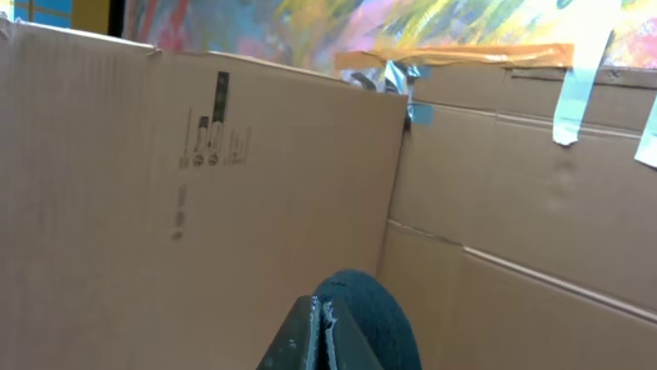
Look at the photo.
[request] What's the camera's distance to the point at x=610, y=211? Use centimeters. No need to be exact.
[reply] about 74 centimeters
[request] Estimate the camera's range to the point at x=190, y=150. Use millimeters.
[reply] about 501 millimeters
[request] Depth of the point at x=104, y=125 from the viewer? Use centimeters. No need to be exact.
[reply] about 40 centimeters
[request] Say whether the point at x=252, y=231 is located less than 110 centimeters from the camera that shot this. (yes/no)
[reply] yes
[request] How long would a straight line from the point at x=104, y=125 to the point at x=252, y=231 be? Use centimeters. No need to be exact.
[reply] about 29 centimeters
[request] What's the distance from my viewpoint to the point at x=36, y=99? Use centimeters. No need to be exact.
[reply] about 35 centimeters
